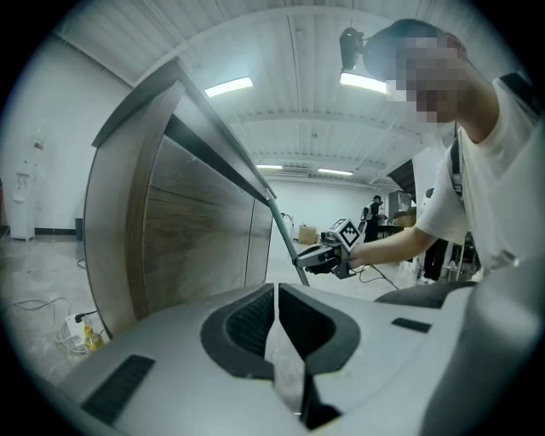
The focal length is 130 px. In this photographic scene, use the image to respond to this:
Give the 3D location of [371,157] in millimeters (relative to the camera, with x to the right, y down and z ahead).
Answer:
(2974, -1850, 3180)

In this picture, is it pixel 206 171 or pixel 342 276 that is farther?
pixel 342 276

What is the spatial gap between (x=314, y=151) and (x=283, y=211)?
8.367 feet

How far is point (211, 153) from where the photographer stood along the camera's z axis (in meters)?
0.204

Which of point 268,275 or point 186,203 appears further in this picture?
point 268,275

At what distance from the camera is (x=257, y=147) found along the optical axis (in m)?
3.783

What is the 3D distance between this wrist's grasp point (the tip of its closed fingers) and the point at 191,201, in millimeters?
164

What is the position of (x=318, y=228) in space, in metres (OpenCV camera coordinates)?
(1.714, 0.451, 4.917)

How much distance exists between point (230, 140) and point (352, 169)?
4894mm

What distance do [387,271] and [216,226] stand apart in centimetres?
268.1

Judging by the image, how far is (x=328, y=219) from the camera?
15.958 feet

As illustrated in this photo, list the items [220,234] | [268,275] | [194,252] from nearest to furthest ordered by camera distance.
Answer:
1. [194,252]
2. [220,234]
3. [268,275]

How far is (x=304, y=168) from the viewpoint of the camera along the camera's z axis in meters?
4.495

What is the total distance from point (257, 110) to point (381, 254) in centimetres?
320.0

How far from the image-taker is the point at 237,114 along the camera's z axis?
7.946ft

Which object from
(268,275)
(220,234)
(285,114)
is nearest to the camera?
(220,234)

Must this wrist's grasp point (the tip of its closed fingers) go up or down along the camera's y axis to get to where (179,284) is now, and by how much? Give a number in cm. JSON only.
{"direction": "down", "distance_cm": 4.6}

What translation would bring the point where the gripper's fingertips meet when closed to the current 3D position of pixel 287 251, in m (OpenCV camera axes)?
(0.213, 0.545, 2.070)

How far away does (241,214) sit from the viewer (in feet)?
1.228

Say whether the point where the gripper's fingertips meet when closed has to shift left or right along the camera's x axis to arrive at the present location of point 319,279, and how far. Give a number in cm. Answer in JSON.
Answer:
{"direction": "right", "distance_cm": 52.9}

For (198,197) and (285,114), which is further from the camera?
(285,114)

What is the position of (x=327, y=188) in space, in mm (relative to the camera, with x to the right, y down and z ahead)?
(2148, -1170, 4953)

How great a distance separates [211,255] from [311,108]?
3041 mm

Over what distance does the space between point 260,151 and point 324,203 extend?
3125mm

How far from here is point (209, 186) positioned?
0.696ft

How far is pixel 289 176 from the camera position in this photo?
4.966m

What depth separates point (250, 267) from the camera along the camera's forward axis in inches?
20.26
